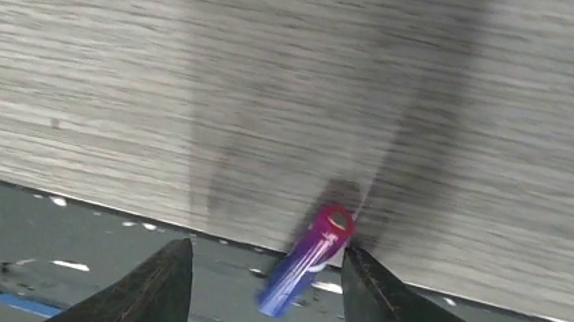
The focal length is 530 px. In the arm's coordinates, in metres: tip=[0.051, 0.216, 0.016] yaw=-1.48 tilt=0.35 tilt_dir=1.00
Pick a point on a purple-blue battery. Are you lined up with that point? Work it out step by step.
Purple-blue battery: pixel (303, 259)
Going straight down, the gripper lands at: (271, 242)
Gap right in the picture ~ 0.010 m
Gap up in the picture ~ 0.002 m
Picture right, in the arm's axes = (cos(yaw), sin(yaw)) = (cos(-1.48), sin(-1.48)) = (0.091, -0.996)
Picture up, in the arm's axes = (-sin(yaw), cos(yaw)) = (0.996, 0.091)
Move = gap right * picture right + gap up * picture up = 0.010 * (0.091, -0.996) + 0.002 * (0.996, 0.091) = (0.003, -0.010) m
Target = tip + move = (0.051, 0.216) + (0.003, -0.010) = (0.054, 0.206) m
Length of the move = sqrt(0.003**2 + (-0.010)**2) = 0.010 m
Lined up (within 0.02 m)? 0.010 < 0.02, so yes
